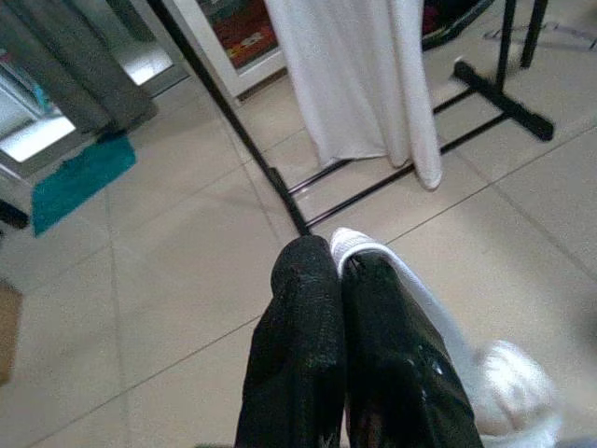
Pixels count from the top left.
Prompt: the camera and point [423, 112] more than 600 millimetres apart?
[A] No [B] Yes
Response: B

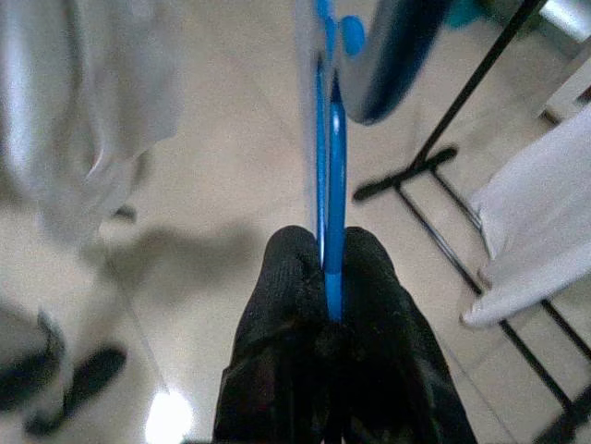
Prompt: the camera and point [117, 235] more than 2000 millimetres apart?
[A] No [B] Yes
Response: A

